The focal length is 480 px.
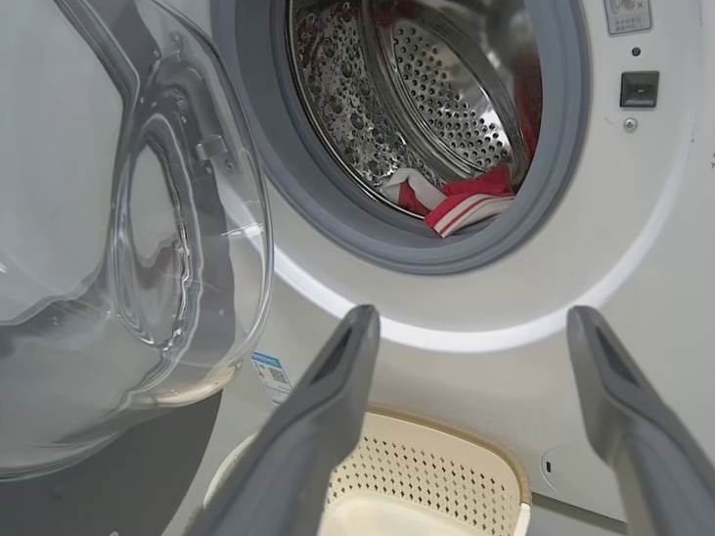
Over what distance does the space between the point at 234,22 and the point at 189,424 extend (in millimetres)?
324

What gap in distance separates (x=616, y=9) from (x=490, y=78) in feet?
1.522

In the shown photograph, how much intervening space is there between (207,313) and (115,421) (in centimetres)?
7.2

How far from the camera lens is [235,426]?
2.523 feet

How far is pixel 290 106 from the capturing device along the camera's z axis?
52.5 centimetres

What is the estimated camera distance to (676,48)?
0.835 feet

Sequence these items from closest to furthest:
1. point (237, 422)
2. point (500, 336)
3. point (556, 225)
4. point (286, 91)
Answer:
point (556, 225) → point (500, 336) → point (286, 91) → point (237, 422)

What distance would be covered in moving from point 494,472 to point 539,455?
0.056 metres

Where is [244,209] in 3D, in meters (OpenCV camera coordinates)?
(-0.073, -0.038, 0.343)

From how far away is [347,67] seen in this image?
0.737 meters

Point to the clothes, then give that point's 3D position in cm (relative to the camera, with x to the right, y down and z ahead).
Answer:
[458,204], at (10.0, -6.5, 48.0)

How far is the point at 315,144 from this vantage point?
1.791ft

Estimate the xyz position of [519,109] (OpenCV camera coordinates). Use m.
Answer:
(0.238, -0.238, 0.701)

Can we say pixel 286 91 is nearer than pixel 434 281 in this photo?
No

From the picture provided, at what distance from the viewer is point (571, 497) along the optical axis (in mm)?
482

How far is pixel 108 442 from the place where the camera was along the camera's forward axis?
1.000 ft

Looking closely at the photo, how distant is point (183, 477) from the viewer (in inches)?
14.33

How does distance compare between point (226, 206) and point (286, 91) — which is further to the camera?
point (286, 91)
